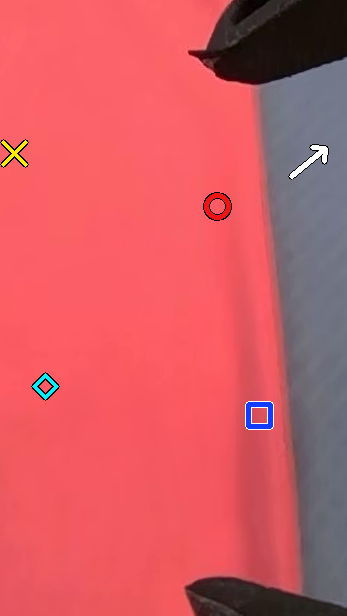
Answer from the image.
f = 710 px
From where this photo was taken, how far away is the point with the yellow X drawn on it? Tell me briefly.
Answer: About 258 millimetres.
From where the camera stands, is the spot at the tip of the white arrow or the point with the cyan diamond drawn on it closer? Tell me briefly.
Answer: The point with the cyan diamond drawn on it is nearer.
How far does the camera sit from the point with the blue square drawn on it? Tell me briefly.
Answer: It's roughly 204 millimetres from the lens.
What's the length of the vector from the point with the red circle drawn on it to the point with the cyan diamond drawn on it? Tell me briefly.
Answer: 85 millimetres or so.
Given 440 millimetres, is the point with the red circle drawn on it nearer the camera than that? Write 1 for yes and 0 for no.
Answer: 1
